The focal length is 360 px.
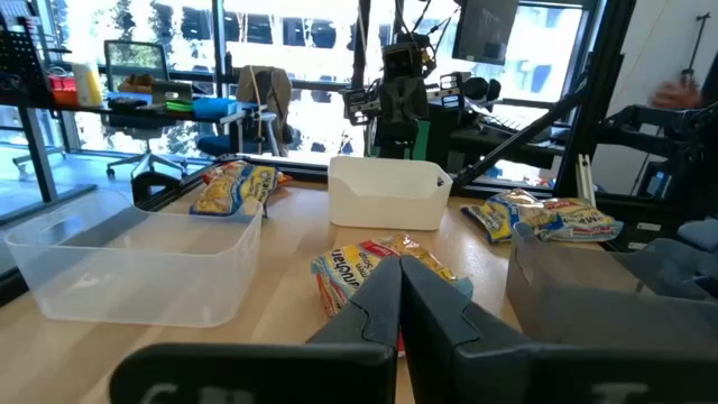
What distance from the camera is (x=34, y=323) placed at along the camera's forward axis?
31.8cm

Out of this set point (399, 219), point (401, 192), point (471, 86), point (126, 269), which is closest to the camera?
point (126, 269)

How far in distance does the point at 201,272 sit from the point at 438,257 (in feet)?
1.02

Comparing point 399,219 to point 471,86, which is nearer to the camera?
point 399,219

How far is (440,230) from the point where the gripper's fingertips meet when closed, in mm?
496

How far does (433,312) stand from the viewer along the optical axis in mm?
70

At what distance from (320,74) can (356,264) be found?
3100 millimetres

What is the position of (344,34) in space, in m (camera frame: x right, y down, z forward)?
(-0.147, -1.457, 3.073)

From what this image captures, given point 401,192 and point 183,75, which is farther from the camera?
point 183,75

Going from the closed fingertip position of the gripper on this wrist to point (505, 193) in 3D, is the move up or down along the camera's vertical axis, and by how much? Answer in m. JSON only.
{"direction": "up", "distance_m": 0.041}

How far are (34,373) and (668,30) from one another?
4.12m

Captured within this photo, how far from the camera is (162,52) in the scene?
3.02 meters

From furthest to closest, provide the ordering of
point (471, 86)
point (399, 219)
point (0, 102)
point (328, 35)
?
point (328, 35)
point (0, 102)
point (471, 86)
point (399, 219)

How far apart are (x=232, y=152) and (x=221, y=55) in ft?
4.49

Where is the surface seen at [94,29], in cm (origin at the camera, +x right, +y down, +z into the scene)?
(-226.5, -149.1, 304.1)

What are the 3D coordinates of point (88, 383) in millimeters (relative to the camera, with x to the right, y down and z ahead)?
(-205, 132, 268)

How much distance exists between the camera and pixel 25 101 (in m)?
1.76

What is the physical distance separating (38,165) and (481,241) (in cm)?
289.5

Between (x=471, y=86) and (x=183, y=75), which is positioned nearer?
(x=471, y=86)

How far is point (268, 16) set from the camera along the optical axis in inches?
119.91

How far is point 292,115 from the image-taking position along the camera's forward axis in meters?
3.27

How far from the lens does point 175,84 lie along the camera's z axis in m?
2.04

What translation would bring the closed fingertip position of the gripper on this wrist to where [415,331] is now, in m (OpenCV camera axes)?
(0.002, 0.009, -0.029)

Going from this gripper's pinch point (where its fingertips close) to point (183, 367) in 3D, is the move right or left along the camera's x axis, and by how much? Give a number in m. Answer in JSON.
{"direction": "left", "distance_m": 0.028}

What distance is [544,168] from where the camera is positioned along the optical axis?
1.07 m

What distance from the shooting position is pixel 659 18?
290.4cm

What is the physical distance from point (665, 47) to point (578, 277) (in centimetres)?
364.3
